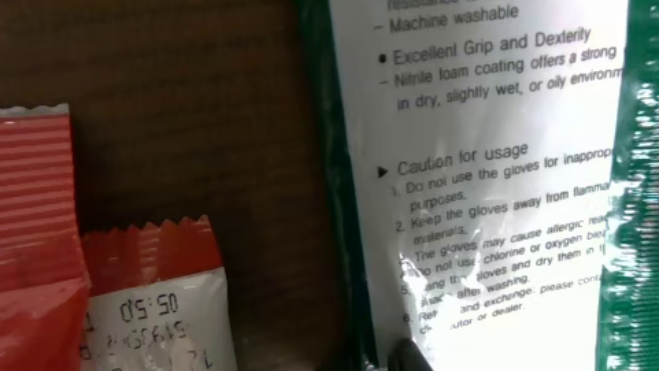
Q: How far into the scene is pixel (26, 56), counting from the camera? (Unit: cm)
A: 7.0 cm
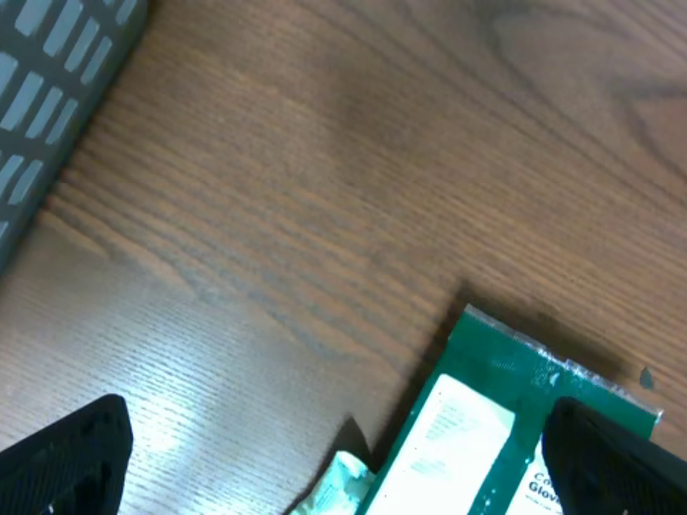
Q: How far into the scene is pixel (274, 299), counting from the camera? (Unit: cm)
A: 30.4 cm
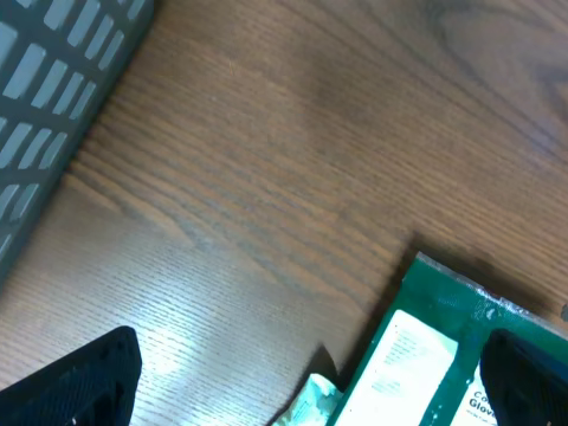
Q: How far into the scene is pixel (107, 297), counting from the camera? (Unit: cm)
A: 30.5 cm
